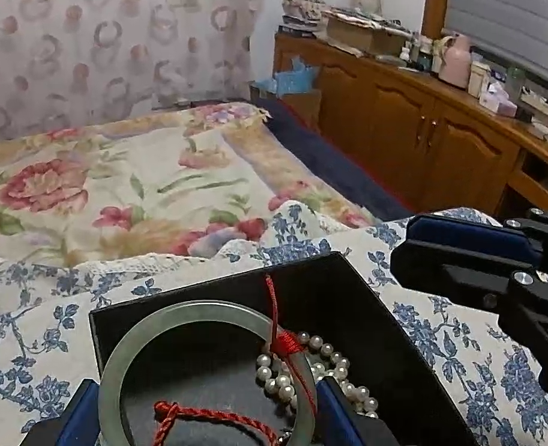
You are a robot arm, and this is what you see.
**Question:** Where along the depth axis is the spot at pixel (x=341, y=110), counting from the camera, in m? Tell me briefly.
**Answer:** Around 1.76 meters.

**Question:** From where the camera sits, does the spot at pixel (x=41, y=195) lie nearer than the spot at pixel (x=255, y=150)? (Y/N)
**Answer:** Y.

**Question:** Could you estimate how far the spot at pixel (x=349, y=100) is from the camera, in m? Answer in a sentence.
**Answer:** That's 1.71 meters.

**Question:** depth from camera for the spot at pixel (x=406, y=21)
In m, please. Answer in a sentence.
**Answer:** That's 1.72 meters.

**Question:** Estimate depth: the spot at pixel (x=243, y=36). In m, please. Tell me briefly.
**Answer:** 1.92 meters.

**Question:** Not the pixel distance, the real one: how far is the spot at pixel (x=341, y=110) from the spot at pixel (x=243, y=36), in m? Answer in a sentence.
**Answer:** It comes to 0.71 meters.

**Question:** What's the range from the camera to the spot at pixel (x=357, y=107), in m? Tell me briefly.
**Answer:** Roughly 1.67 meters.

